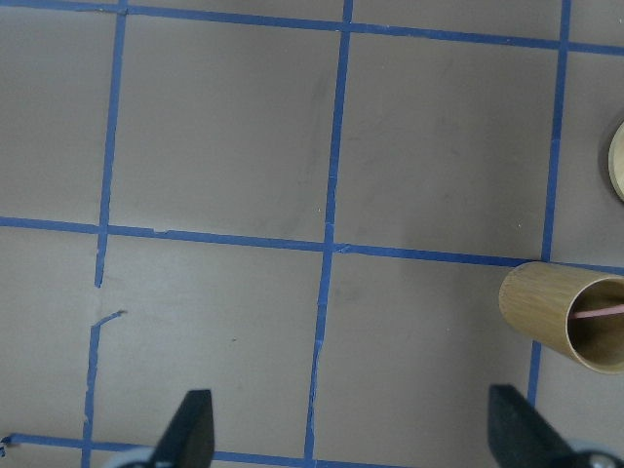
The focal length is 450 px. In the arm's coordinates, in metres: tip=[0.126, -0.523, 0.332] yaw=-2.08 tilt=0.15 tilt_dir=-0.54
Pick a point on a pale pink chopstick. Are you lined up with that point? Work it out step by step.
Pale pink chopstick: at (592, 314)
Spot straight below the gripper: (325, 300)
Gap right in the picture ≈ 0.241 m
Gap up in the picture ≈ -0.009 m
Picture right, in the arm's axes = (cos(yaw), sin(yaw)) = (cos(-2.08), sin(-2.08)) = (-0.487, -0.873)
Picture up, in the arm's axes = (-sin(yaw), cos(yaw)) = (0.873, -0.487)
Move = gap right × picture right + gap up × picture up = 0.241 × (-0.487, -0.873) + (-0.009) × (0.873, -0.487) = (-0.125, -0.206) m
Goal = tip + move = (0.126, -0.523) + (-0.125, -0.206) = (0.001, -0.729) m
Distance to move = √((-0.125)² + (-0.206)²) = 0.241 m
Lined up (within 0.02 m)? 0.241 ≥ 0.02, so no
